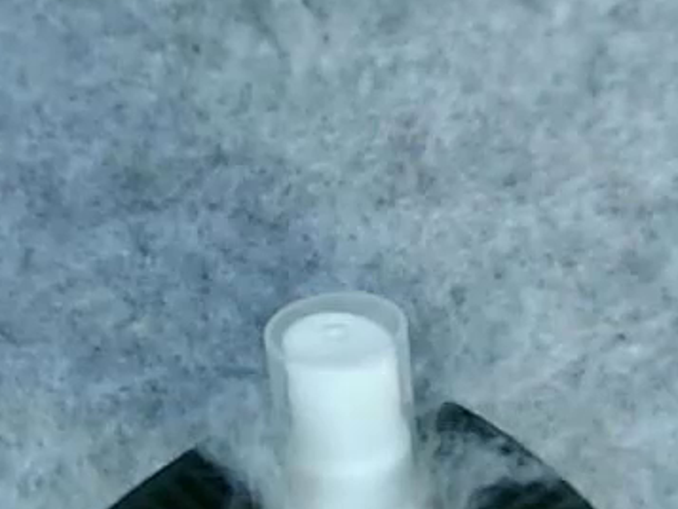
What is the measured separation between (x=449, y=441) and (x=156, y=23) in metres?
0.063

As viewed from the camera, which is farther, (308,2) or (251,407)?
(251,407)

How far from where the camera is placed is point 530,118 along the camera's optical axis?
100 millimetres

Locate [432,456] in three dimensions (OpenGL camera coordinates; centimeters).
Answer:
(1.2, -2.7, -11.1)

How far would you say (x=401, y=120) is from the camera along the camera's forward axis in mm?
101

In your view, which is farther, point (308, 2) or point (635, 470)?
point (635, 470)

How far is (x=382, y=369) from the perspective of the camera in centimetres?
10.0

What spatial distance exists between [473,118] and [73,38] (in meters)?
0.046

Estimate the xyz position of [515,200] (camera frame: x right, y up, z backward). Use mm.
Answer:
(21, 6, -105)

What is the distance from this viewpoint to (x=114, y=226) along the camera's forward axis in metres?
0.107

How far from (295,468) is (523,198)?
44 millimetres

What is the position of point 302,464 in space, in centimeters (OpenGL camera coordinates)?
(-0.5, -2.6, -10.6)

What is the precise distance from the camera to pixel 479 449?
0.110 metres

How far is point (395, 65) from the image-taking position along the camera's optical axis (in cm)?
9.8

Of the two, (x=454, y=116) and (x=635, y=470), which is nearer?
(x=454, y=116)

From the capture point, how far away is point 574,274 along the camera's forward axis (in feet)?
0.356

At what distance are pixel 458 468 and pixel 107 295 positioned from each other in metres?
0.051

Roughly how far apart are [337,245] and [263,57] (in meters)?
0.024

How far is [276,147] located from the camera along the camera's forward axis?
10.2 cm

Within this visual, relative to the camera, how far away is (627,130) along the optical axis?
0.331 ft

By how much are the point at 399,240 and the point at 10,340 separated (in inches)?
2.11
